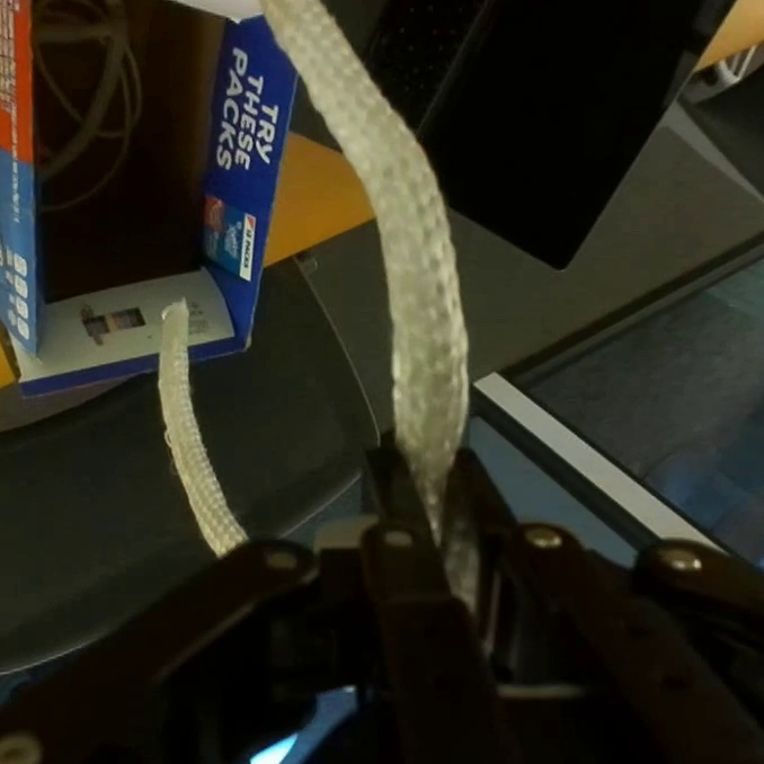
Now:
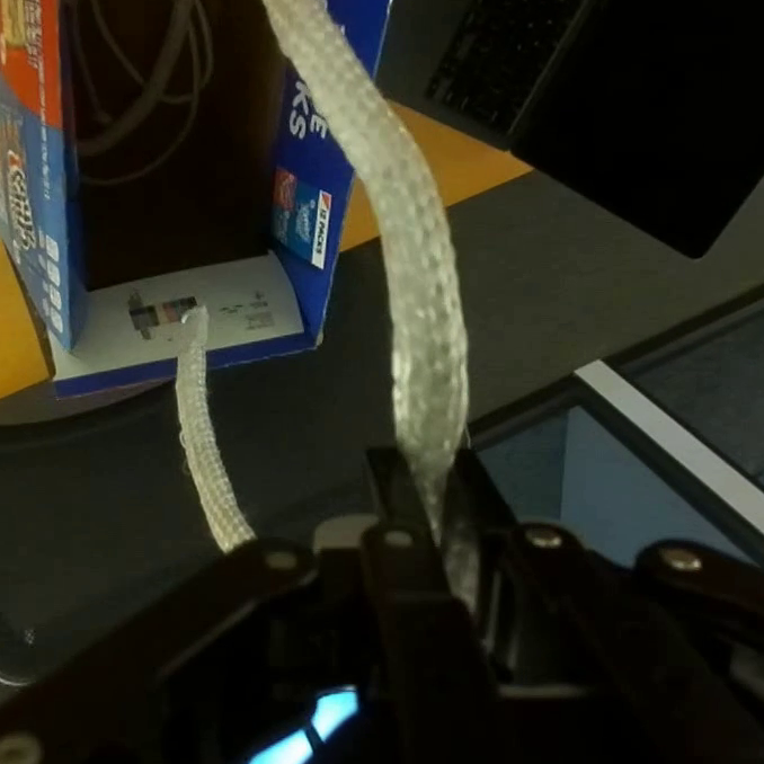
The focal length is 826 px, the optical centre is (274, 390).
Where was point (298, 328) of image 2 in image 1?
[229, 333]
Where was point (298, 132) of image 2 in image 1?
[224, 164]
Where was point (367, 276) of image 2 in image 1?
[287, 288]
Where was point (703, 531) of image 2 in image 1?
[597, 529]
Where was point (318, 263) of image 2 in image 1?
[246, 276]
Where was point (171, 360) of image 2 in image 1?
[122, 361]
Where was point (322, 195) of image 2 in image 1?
[247, 217]
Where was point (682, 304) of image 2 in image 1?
[566, 320]
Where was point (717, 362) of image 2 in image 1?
[600, 372]
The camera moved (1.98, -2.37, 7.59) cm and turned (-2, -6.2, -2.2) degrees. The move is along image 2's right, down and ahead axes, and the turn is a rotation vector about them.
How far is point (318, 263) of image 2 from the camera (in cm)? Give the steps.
Match in image 1: (246, 276)
Lens distortion: small
With the camera's turn undone = (246, 276) rotated by (2, 6.2, 2.2) degrees = (341, 247)
Disparity in x = 341 − 318 = 23 px
Pixels from centre = 341 − 274 = 67 px
Depth = (focal length × move right − pixels from centre × move ahead) / disparity = (826 × 1.98 − 67 × 7.59) / 23 = (1635.48 − 508.53) / 23 = 1126.95 / 23 = 49.0 cm
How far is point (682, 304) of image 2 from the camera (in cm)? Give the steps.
Match in image 1: (566, 320)
Lens distortion: small
With the camera's turn undone = (566, 320) rotated by (2, 6.2, 2.2) degrees = (675, 301)
Disparity in x = 675 − 682 = -7 px, too small to triangulate
Depth ≈ 268.0 cm
